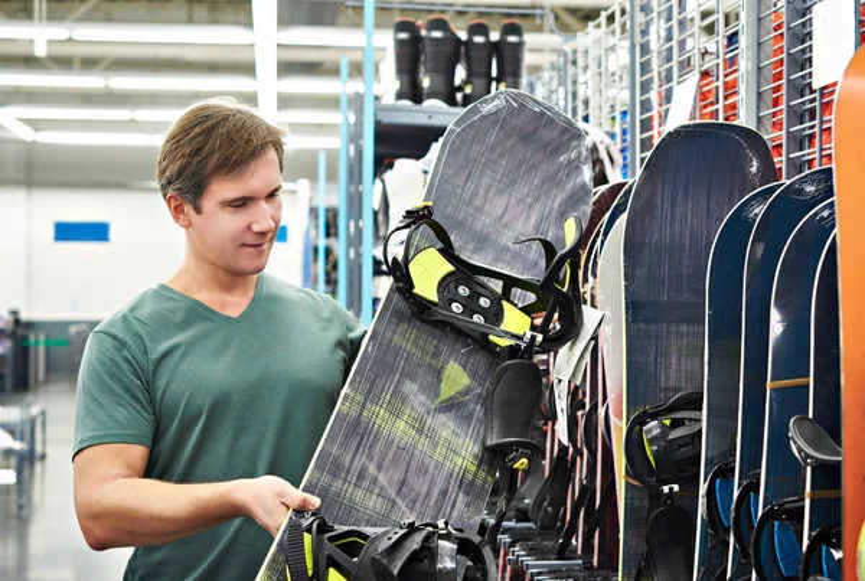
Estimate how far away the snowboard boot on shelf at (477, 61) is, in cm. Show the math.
Edges: (478, 20), (478, 100)
Actual span ≈ 30.6 cm
Span in the image = 100 - 20 = 80 px
Focal length ≈ 1000 px
Distance from the camera = focal length · actual span / span in the image = 1000 · 30.6 / 80 = 382.5 cm
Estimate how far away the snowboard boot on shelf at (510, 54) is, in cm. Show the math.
Edges: (511, 20), (508, 88)
Actual span ≈ 26.7 cm
Span in the image = √((511 - 508)² + (88 - 20)²) = 68 px
Distance from the camera = focal length · actual span / span in the image = 1000 · 26.7 / 68 = 392.6 cm
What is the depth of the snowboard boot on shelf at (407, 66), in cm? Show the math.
Edges: (408, 19), (408, 101)
Actual span ≈ 31.7 cm
Span in the image = 101 - 19 = 82 px
Distance from the camera = focal length · actual span / span in the image = 1000 · 31.7 / 82 = 386.6 cm
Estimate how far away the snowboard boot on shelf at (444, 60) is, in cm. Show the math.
Edges: (444, 18), (435, 99)
Actual span ≈ 30.7 cm
Span in the image = √((444 - 435)² + (99 - 18)²) = 81 px
Distance from the camera = focal length · actual span / span in the image = 1000 · 30.7 / 81 = 379.0 cm
